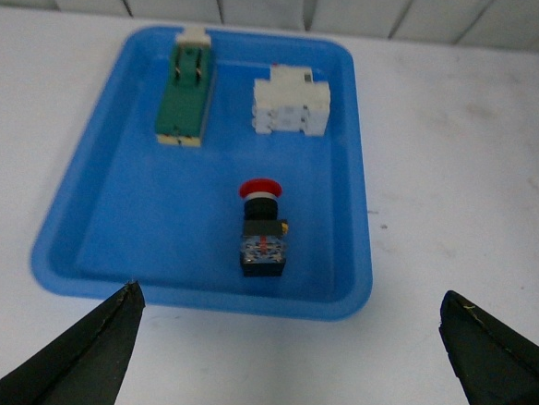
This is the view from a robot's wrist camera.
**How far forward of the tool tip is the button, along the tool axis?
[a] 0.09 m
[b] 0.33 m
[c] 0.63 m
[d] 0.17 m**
[d]

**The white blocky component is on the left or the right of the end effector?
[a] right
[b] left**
[a]

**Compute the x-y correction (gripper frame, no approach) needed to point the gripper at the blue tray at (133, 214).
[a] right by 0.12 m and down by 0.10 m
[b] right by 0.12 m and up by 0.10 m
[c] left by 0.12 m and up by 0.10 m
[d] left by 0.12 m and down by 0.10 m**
[d]

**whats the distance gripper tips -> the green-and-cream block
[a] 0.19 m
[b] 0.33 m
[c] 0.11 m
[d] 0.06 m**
[b]

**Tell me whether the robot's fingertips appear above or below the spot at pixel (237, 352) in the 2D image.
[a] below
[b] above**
[b]

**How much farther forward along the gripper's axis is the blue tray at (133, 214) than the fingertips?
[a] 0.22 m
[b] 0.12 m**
[a]

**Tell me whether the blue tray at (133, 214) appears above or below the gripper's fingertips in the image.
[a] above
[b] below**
[a]

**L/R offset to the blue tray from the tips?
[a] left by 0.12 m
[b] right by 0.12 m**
[a]

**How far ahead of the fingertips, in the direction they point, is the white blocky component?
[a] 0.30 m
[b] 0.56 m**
[a]

